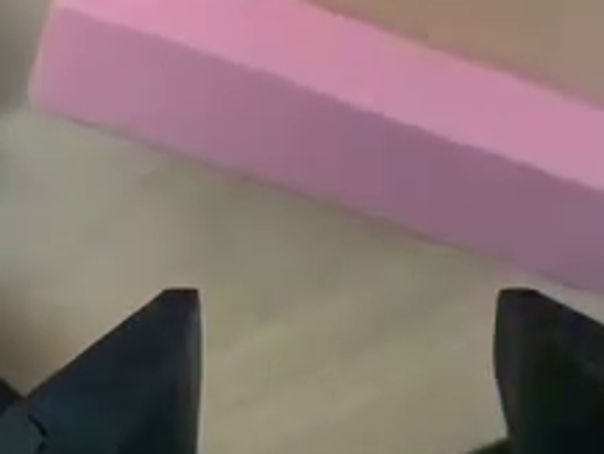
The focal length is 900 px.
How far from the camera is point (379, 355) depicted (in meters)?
0.148

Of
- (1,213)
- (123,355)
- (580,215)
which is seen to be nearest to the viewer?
(123,355)

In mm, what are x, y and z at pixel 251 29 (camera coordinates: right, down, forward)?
(-6, -23, 104)

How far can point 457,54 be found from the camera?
0.116m

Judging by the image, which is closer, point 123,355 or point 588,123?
point 123,355

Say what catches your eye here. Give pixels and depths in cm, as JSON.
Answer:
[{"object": "pink bar", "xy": [354, 146], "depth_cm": 10.3}]

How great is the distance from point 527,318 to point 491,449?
0.069m

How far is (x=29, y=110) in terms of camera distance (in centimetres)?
12.5

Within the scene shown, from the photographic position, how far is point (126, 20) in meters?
0.096

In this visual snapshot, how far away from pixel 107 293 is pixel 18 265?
15mm

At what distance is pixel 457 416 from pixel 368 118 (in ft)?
0.236

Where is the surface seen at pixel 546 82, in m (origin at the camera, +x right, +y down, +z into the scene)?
(0.032, -0.019, 0.118)

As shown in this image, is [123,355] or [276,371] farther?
[276,371]

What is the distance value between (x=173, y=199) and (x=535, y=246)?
0.053 meters

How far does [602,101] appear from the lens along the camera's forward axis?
0.119m

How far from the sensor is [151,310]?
0.316 feet

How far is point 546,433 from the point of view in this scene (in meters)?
0.090

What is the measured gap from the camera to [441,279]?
0.138 meters
